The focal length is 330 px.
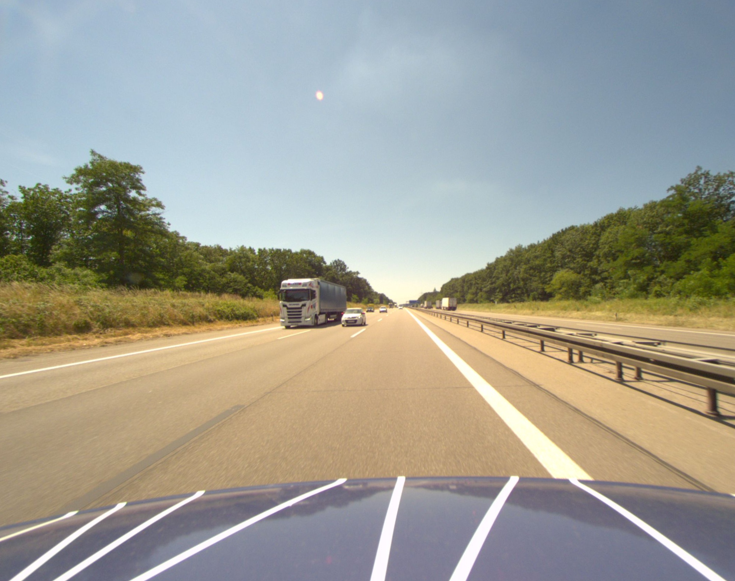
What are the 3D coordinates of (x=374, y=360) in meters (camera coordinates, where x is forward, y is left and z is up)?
(10.02, -0.27, -2.13)

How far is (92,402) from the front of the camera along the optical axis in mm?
6788

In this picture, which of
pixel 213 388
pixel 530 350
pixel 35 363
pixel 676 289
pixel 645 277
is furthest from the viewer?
pixel 645 277

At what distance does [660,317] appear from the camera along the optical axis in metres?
28.5

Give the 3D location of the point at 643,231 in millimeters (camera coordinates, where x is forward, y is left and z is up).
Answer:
(45025, -40012, 8562)

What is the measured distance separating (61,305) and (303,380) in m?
17.4

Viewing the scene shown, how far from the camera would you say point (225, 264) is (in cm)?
7322

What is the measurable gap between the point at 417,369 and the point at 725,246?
54032mm

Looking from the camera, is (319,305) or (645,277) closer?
(319,305)

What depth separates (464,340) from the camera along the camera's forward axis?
1380cm

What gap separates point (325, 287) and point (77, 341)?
1708cm

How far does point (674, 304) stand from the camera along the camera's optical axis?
95.2 ft

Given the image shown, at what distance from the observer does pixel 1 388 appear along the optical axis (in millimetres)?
8593

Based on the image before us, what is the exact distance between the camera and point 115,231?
33908 mm

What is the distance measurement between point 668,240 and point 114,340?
198 ft

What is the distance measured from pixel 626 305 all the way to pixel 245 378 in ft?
139

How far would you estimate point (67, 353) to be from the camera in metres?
15.1

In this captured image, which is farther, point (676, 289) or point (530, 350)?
point (676, 289)

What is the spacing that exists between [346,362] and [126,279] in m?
31.1

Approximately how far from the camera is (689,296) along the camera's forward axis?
106 feet

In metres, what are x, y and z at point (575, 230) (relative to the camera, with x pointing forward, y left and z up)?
(73.46, -48.28, 13.79)

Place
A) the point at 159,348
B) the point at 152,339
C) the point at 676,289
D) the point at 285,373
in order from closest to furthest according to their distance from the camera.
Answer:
the point at 285,373 < the point at 159,348 < the point at 152,339 < the point at 676,289

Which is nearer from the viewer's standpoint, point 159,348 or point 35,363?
point 35,363
